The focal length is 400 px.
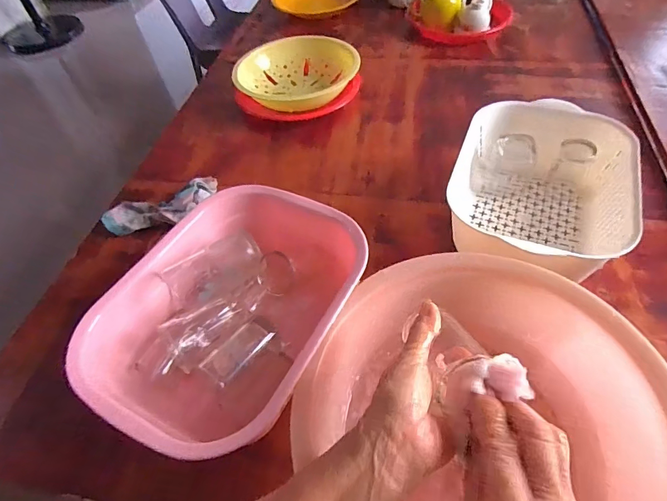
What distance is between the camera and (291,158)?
74.5 centimetres

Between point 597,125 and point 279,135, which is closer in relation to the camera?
point 597,125

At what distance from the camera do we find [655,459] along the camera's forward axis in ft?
1.091

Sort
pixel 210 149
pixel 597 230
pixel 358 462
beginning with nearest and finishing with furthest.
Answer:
pixel 358 462 < pixel 597 230 < pixel 210 149

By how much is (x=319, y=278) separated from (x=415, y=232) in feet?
0.600

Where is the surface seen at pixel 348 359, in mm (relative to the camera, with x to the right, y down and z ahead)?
(16, 112, 416)

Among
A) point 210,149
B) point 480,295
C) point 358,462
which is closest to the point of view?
point 358,462

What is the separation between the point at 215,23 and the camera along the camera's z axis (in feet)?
5.485

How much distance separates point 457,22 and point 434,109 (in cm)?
31.6

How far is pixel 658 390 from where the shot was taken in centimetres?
34.2

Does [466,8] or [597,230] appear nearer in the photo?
[597,230]

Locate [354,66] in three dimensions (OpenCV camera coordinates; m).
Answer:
(0.042, -0.376, 0.825)

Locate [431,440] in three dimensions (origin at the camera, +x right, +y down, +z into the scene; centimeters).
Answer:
(6.5, 12.6, 26.5)

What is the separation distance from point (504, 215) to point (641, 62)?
0.562 metres

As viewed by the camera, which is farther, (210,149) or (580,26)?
(580,26)

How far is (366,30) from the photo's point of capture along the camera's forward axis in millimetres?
1100

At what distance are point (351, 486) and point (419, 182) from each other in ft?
1.663

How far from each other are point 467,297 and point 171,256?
1.209 feet

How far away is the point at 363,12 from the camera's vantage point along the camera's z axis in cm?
113.4

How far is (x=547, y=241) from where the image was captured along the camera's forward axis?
1.879 feet

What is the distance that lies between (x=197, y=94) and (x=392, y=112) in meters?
0.455

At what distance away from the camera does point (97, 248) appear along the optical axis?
65.4 centimetres

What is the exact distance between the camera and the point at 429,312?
319 mm
